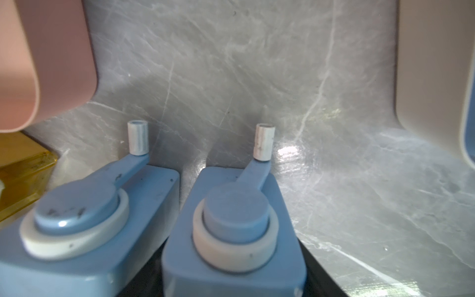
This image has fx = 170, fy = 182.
Q1. Which side of the fingers is the light blue pencil sharpener at pixel (78,246) on, and how far over, in inches? A rough figure will do. Write numbers in words.
A1. two inches to the left

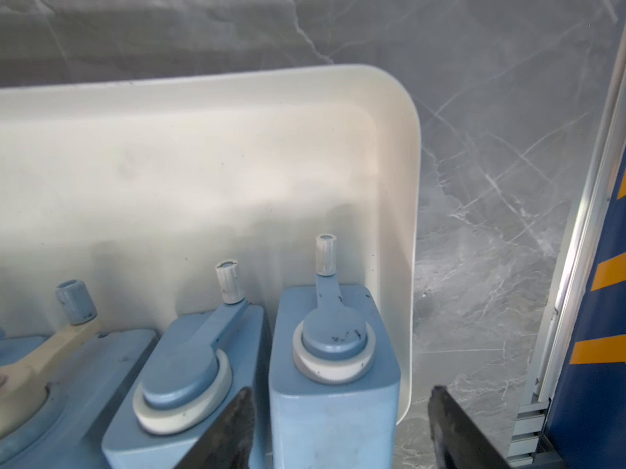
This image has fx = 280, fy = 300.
Q2. Which side of the fingers is the light blue pencil sharpener at pixel (34,410) on, and how far over, in inches? A rough figure will do. Write numbers in words.
A2. five inches to the left

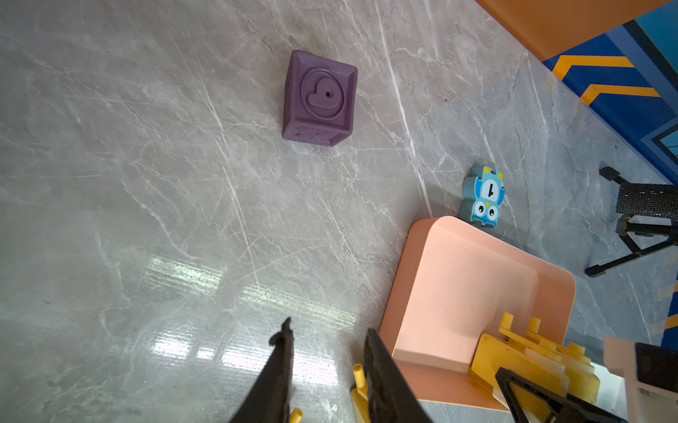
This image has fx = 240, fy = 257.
Q3. Which side of the fingers is the seemingly pink tray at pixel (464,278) on, and how far over, in inches? A rough figure will do. Write numbers in words.
A3. seven inches to the right

